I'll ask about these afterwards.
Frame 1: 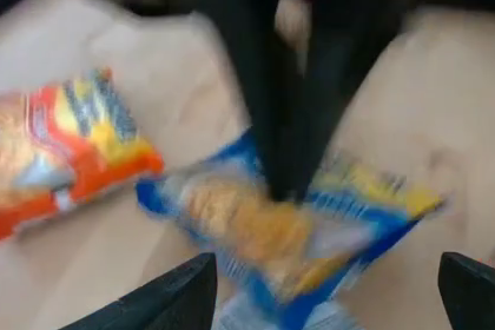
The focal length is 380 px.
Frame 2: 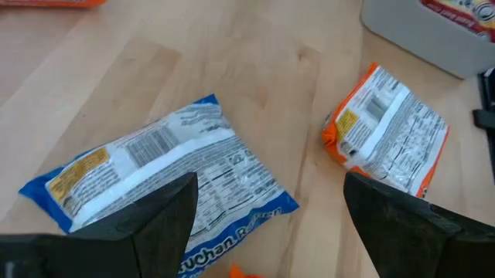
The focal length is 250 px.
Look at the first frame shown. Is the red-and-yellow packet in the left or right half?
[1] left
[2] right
[1]
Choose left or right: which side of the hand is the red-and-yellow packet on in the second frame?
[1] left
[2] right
[2]
